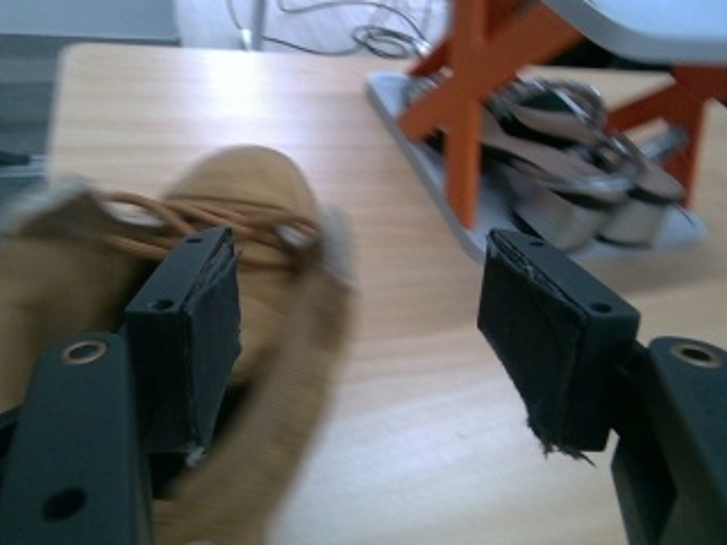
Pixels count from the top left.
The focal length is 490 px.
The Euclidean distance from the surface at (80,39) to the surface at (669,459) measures 186 centimeters.
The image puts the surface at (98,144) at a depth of 36 centimeters.
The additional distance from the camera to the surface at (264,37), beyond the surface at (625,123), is 138 centimeters.
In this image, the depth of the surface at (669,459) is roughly 6 centimeters.
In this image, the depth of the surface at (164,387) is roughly 8 centimeters.
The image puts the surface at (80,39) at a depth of 148 centimeters.
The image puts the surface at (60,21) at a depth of 143 centimeters.
